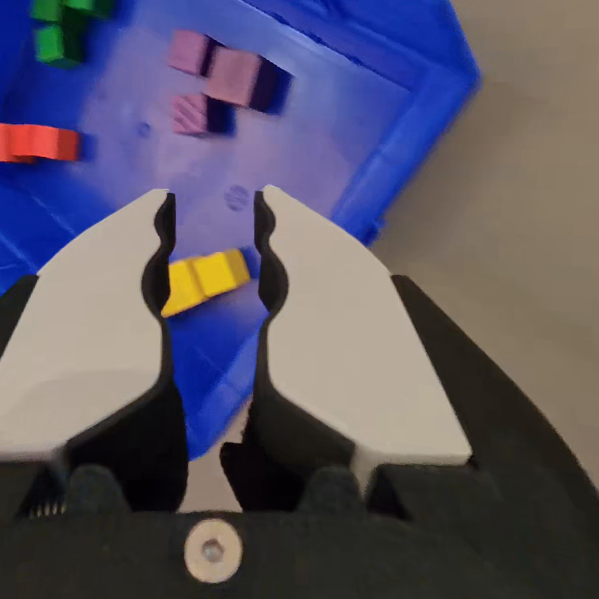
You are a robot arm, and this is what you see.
Say which is more distant from the camera: point (112,432) or point (81,249). -> That would be point (81,249).
Say the depth of point (550,206). -> Point (550,206) sits about 21.8 cm away.
What's the distance from my viewpoint to point (22,143)? -> Around 27.2 cm.
Farther one, point (244,254) or point (585,283)? -> That's point (244,254).
depth from camera for point (219,286) -> I'd estimate 25.0 cm.
